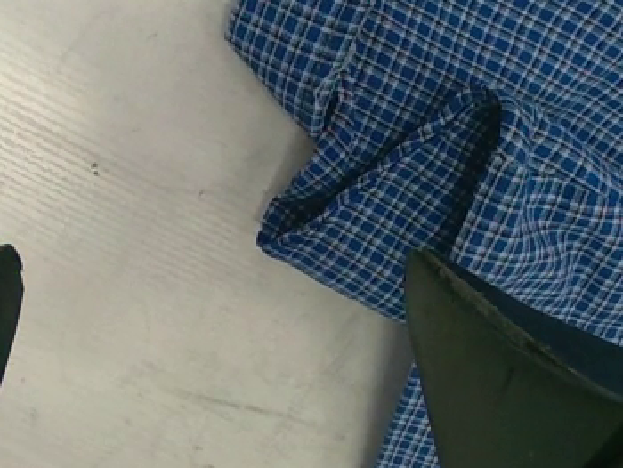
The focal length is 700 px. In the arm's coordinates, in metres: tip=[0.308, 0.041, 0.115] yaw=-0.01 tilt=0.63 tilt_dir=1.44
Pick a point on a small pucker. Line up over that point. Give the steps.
Small pucker: pixel (385, 177)
Spot straight below the gripper: (203, 156)
Error right in the image ≈ 0.060 m
Error up in the image ≈ -0.003 m
Image right, in the arm's axes = (cos(yaw), sin(yaw)) = (cos(-0.01), sin(-0.01)) = (1.000, -0.010)
Image up, in the arm's axes = (-sin(yaw), cos(yaw)) = (0.010, 1.000)
Move = error right · image right + error up · image up = 0.060 · (1.000, -0.010) + (-0.003) · (0.010, 1.000) = (0.060, -0.004) m
Target = tip + move = (0.308, 0.041) + (0.060, -0.004) = (0.368, 0.037) m
Distance to move = √(0.060² + (-0.004)²) = 0.060 m
Lined up to begin with (within 0.02 m)? 0.060 ≥ 0.02, so no
